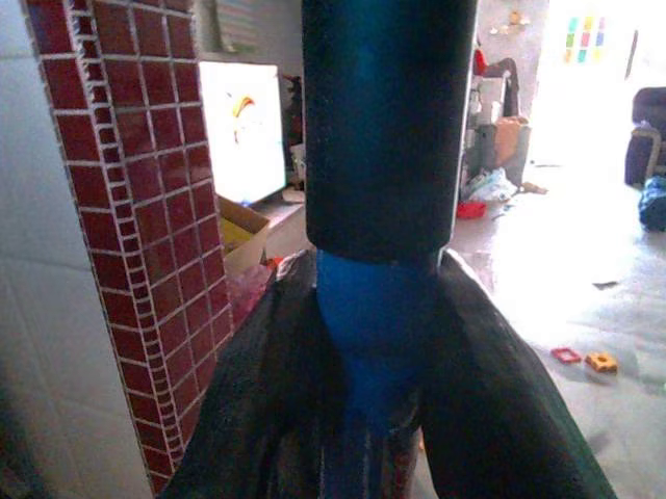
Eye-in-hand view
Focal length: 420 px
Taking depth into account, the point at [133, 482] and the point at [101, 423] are 0.11 metres apart.
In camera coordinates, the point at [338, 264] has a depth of 0.06 metres.
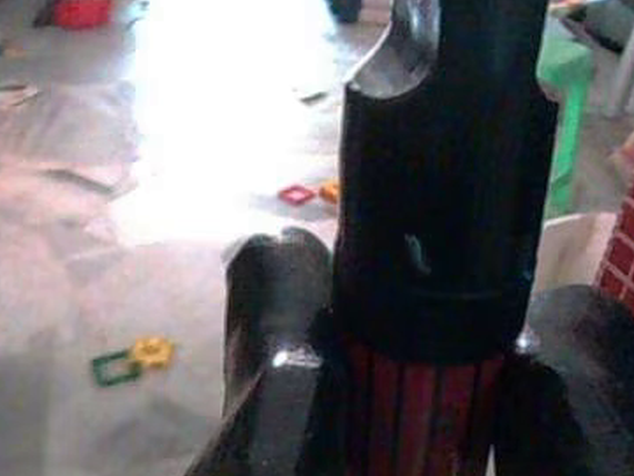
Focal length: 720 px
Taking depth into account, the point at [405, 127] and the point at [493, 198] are 0.01 metres apart.
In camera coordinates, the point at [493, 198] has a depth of 0.07 metres.
